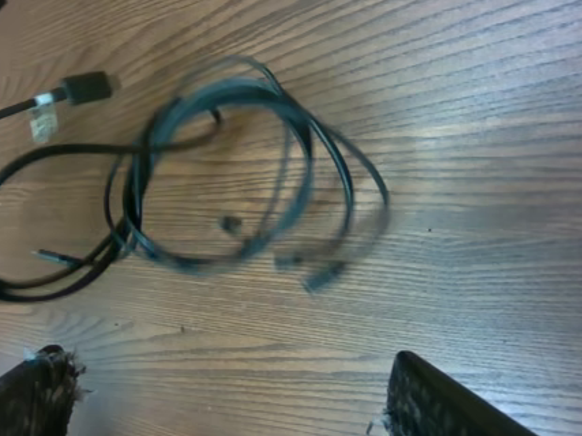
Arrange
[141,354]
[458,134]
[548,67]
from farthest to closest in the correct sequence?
[141,354], [458,134], [548,67]

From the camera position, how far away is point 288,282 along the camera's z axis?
1.184 ft

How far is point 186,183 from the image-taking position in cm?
38.6

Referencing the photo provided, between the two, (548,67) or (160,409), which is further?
(160,409)

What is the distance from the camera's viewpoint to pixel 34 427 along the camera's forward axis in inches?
2.77

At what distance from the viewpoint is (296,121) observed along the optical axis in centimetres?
32.8

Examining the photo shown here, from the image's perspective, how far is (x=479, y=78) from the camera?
0.898 feet

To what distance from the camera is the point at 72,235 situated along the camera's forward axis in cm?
47.1

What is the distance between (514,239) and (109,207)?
35.5 centimetres

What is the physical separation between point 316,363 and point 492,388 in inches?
4.92

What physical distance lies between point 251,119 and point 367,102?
0.091m

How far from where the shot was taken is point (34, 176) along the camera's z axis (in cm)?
48.2

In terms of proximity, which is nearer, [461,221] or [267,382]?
[461,221]

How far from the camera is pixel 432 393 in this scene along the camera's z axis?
80 millimetres

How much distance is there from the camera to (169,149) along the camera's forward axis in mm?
385

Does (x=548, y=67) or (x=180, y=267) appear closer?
(x=548, y=67)

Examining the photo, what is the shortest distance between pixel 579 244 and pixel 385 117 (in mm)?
133

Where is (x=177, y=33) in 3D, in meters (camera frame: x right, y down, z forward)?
(-0.094, -0.154, 0.356)

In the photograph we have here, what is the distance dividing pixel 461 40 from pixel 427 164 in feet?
0.249

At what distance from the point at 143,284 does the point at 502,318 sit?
0.315 meters

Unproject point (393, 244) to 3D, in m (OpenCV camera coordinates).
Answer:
(0.070, 0.018, 0.318)

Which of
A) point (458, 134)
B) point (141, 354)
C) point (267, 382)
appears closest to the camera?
point (458, 134)

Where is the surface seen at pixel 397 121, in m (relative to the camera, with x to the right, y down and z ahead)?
(0.068, -0.063, 0.298)
